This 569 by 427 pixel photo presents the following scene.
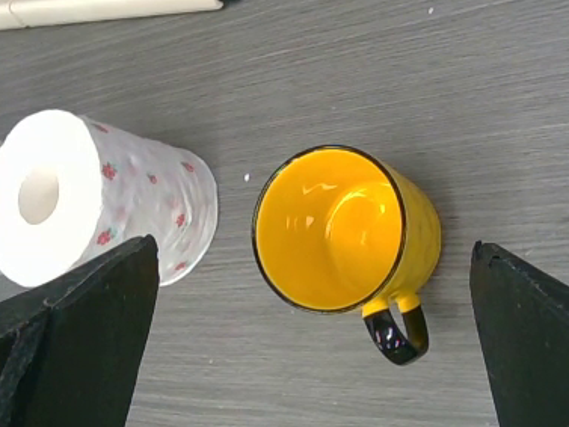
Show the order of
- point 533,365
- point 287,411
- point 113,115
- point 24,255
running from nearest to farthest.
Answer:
1. point 533,365
2. point 24,255
3. point 287,411
4. point 113,115

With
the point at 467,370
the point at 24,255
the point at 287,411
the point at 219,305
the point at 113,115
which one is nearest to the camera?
the point at 467,370

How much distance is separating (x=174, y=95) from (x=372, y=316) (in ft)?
0.88

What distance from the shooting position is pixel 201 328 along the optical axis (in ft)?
1.44

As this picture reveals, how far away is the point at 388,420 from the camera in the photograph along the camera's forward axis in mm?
365

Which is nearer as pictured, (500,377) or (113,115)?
(500,377)

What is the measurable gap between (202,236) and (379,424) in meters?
0.18

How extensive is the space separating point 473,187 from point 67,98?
0.37 metres

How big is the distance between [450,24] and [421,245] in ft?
0.51

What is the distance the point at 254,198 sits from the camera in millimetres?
429

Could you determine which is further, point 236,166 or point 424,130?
point 236,166

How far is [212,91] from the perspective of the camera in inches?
18.12

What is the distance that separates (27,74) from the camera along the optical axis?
57.0 cm

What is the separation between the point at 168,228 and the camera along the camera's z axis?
397 millimetres

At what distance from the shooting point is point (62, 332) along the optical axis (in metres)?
0.10

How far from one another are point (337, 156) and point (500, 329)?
19.6 centimetres

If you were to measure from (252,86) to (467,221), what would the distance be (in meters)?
0.19

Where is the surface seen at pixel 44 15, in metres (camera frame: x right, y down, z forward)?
(-0.218, -0.180, 0.542)

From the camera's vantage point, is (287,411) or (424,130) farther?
(287,411)

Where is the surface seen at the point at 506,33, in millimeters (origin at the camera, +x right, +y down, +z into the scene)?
(138, -111, 354)

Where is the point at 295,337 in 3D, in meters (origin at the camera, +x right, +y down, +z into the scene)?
(0.008, 0.083, 0.402)

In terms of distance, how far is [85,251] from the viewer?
347mm

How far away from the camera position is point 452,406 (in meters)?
0.35
